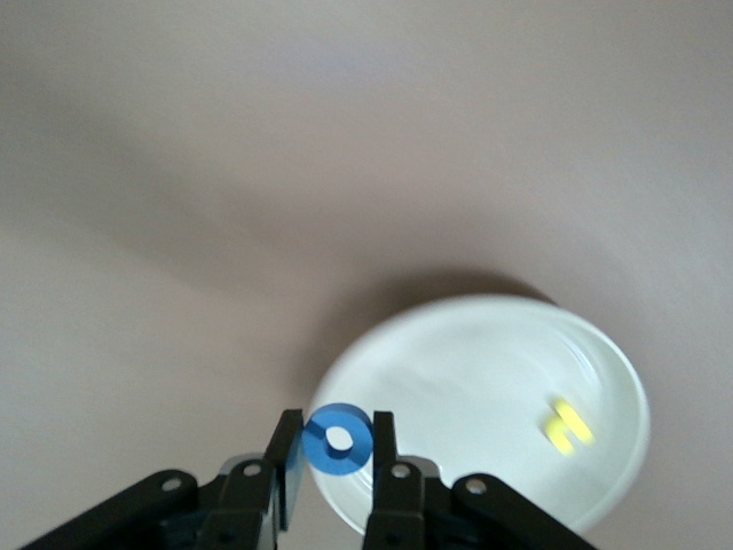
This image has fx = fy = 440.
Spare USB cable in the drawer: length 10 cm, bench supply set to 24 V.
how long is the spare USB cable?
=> 10 cm
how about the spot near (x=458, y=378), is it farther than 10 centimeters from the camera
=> yes
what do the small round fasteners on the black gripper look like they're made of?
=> Shiny metal
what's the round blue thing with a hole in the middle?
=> It's a blue ring held between the gripper's fingers.
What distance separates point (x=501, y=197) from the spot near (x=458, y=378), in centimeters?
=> 11.0
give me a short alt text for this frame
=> Gripper working over a white dish
